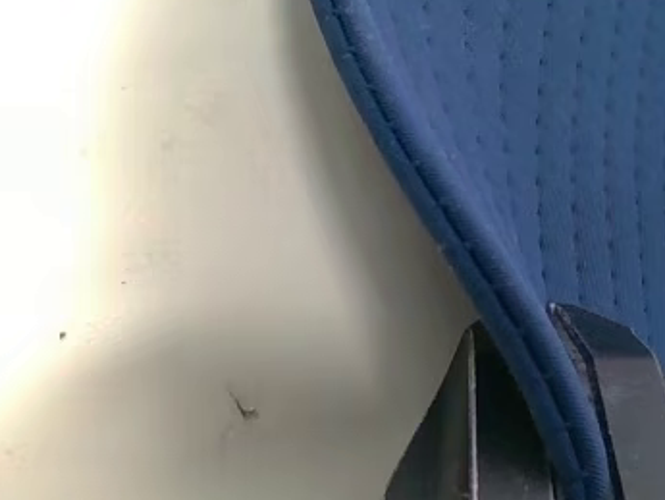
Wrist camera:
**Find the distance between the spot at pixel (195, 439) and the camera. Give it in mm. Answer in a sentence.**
The spot at pixel (195, 439) appears at a camera distance of 91 mm.

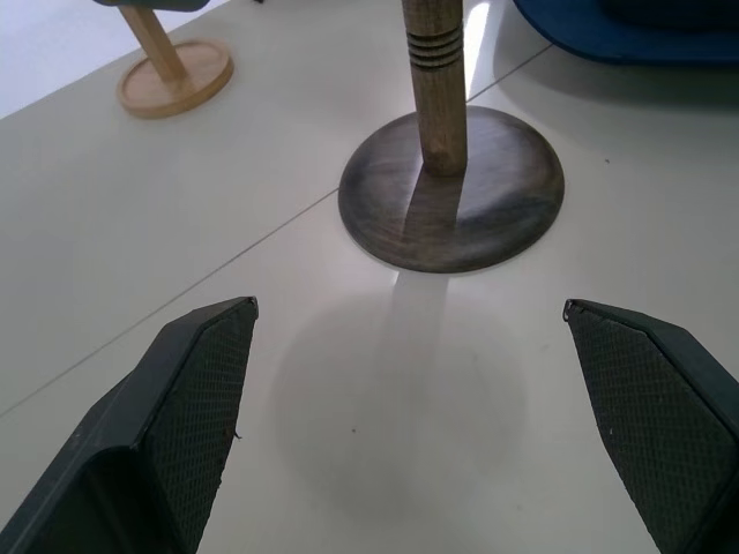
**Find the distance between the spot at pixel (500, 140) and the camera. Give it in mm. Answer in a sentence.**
The spot at pixel (500, 140) appears at a camera distance of 292 mm.

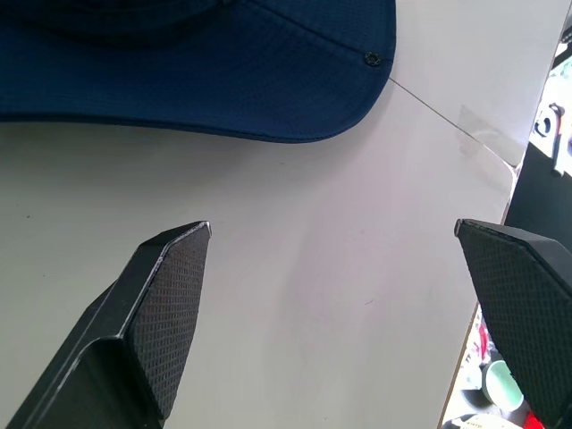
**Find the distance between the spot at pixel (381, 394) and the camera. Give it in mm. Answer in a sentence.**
The spot at pixel (381, 394) appears at a camera distance of 189 mm.

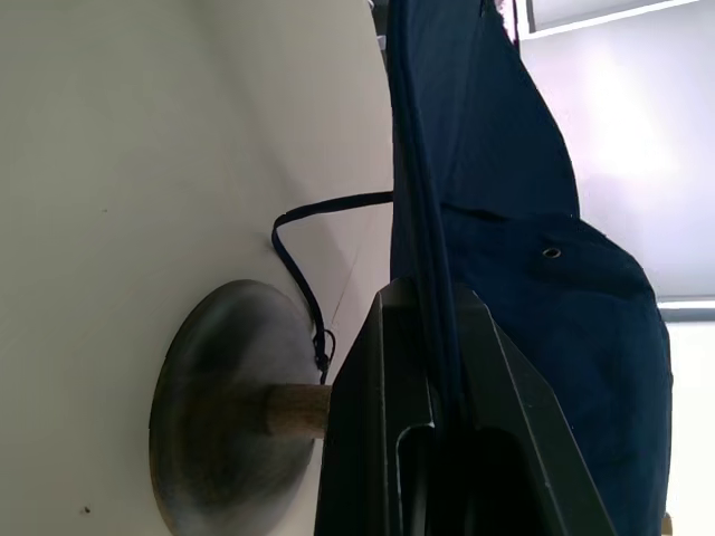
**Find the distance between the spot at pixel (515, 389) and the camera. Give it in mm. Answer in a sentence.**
The spot at pixel (515, 389) appears at a camera distance of 61 mm.

